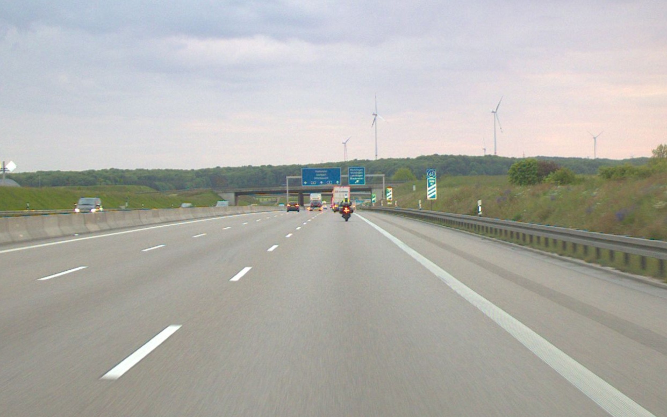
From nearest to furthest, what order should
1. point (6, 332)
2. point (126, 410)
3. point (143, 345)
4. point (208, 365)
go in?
point (126, 410) → point (208, 365) → point (143, 345) → point (6, 332)

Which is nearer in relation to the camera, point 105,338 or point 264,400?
point 264,400

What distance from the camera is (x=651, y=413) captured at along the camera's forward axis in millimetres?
12819

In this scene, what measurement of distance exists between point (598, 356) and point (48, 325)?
693cm

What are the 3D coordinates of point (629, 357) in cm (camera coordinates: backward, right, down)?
(-1732, 279, 139)

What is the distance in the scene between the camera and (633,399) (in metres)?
13.8

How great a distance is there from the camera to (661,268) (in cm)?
3427

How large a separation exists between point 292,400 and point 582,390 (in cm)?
236

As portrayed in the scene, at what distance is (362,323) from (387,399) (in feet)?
26.3

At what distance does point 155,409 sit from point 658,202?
4086 cm

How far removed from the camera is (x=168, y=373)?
15720 millimetres

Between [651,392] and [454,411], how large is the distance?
2.11 meters

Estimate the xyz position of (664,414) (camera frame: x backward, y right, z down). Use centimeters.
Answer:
(-1283, 231, 142)

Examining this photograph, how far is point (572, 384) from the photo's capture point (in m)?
14.8

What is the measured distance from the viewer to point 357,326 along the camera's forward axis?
21.2 meters

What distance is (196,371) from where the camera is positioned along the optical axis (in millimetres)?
15677

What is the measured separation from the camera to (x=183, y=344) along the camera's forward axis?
18.5 meters

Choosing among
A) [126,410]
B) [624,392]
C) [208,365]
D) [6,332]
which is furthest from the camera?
[6,332]

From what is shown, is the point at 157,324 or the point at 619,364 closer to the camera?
the point at 619,364

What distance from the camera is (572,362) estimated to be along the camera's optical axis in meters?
16.7

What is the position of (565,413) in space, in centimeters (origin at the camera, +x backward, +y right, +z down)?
(-1286, 162, 142)

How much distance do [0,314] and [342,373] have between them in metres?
8.53

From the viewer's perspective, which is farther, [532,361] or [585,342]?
[585,342]
